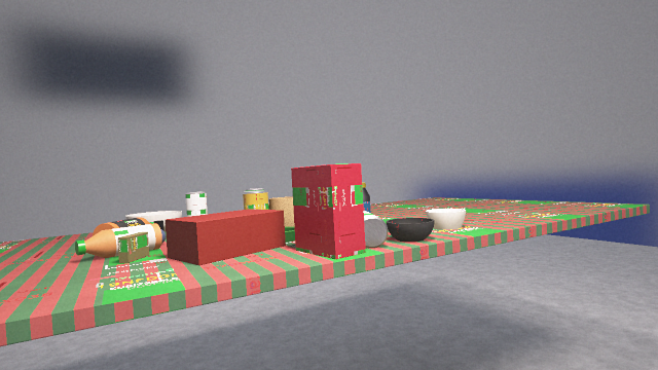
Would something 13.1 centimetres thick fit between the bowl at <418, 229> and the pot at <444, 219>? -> no
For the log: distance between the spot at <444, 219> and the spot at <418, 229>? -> 18.1 centimetres
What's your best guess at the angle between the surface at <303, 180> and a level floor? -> 90 deg
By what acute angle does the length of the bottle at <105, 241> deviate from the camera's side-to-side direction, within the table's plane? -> 46 deg
